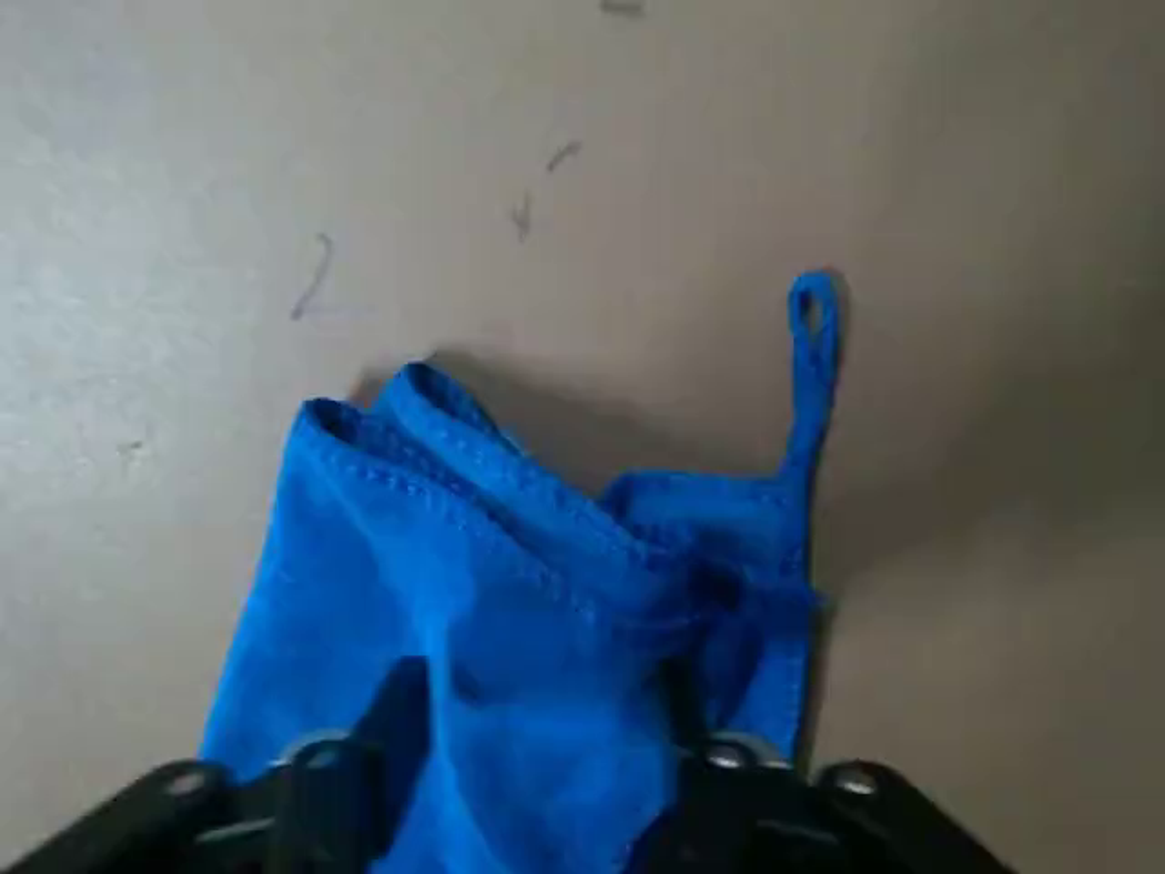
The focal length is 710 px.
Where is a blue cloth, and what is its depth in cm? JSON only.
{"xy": [423, 538], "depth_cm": 14.5}
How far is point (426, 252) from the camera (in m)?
0.146
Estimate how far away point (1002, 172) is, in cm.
13.9
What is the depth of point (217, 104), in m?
0.137
